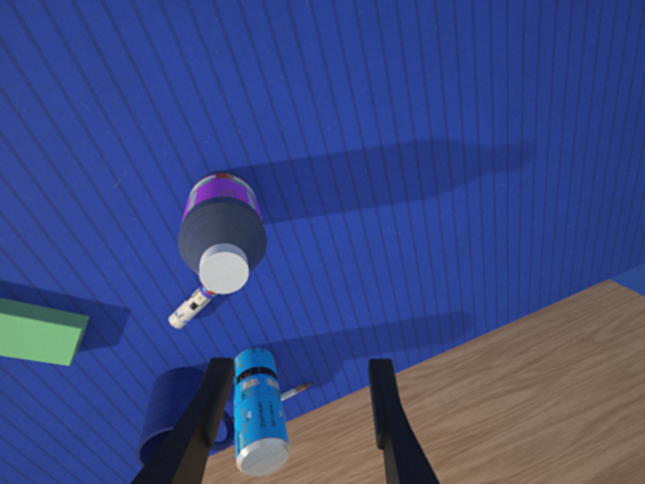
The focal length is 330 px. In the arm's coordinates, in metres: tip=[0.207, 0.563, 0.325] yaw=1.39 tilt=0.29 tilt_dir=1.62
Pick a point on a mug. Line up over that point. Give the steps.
Mug: at (169, 409)
Going straight down, the gripper lands at: (248, 181)
Offset right in the picture ≈ -0.111 m
Offset up in the picture ≈ -0.227 m
Picture right, in the arm's axes = (cos(yaw), sin(yaw)) = (cos(1.39), sin(1.39)) = (0.180, 0.984)
Picture up, in the arm's axes = (-sin(yaw), cos(yaw)) = (-0.984, 0.180)
Move = offset right × picture right + offset up × picture up = -0.111 × (0.180, 0.984) + (-0.227) × (-0.984, 0.180) = (0.203, -0.150) m
Goal = tip + move = (0.207, 0.563) + (0.203, -0.150) = (0.410, 0.413) m
Length of the move = √(0.203² + (-0.150)²) = 0.252 m
Lined up already (within 0.02 m)? 0.252 ≥ 0.02, so no
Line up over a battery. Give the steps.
Battery: at (190, 307)
Going straight down, the gripper lands at: (248, 181)
Offset right in the picture ≈ -0.077 m
Offset up in the picture ≈ -0.129 m
Picture right, in the arm's axes = (cos(yaw), sin(yaw)) = (cos(1.39), sin(1.39)) = (0.180, 0.984)
Picture up, in the arm's axes = (-sin(yaw), cos(yaw)) = (-0.984, 0.180)
Move = offset right × picture right + offset up × picture up = -0.077 × (0.180, 0.984) + (-0.129) × (-0.984, 0.180) = (0.113, -0.099) m
Goal = tip + move = (0.207, 0.563) + (0.113, -0.099) = (0.320, 0.464) m
Length of the move = √(0.113² + (-0.099)²) = 0.150 m
Lined up already (within 0.02 m)? 0.150 ≥ 0.02, so no
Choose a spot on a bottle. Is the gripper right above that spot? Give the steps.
Bottle: at (222, 231)
Going straight down, the gripper lands at: (248, 181)
Offset right in the picture ≈ -0.026 m
Offset up in the picture ≈ 0.000 m
Picture right, in the arm's axes = (cos(yaw), sin(yaw)) = (cos(1.39), sin(1.39)) = (0.180, 0.984)
Picture up, in the arm's axes = (-sin(yaw), cos(yaw)) = (-0.984, 0.180)
Move = offset right × picture right + offset up × picture up = -0.026 × (0.180, 0.984) + 0.000 × (-0.984, 0.180) = (-0.005, -0.026) m
Goal = tip + move = (0.207, 0.563) + (-0.005, -0.026) = (0.202, 0.537) m
Length of the move = √((-0.005)² + (-0.026)²) = 0.026 m
Lined up (within 0.02 m)? 0.026 ≥ 0.02, so no
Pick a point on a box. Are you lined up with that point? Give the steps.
Box: at (39, 333)
Going straight down, the gripper lands at: (248, 181)
Offset right in the picture ≈ -0.217 m
Offset up in the picture ≈ -0.129 m
Picture right, in the arm's axes = (cos(yaw), sin(yaw)) = (cos(1.39), sin(1.39)) = (0.180, 0.984)
Picture up, in the arm's axes = (-sin(yaw), cos(yaw)) = (-0.984, 0.180)
Move = offset right × picture right + offset up × picture up = -0.217 × (0.180, 0.984) + (-0.129) × (-0.984, 0.180) = (0.088, -0.237) m
Goal = tip + move = (0.207, 0.563) + (0.088, -0.237) = (0.295, 0.326) m
Length of the move = √(0.088² + (-0.237)²) = 0.253 m
Lined up (within 0.02 m)? 0.253 ≥ 0.02, so no
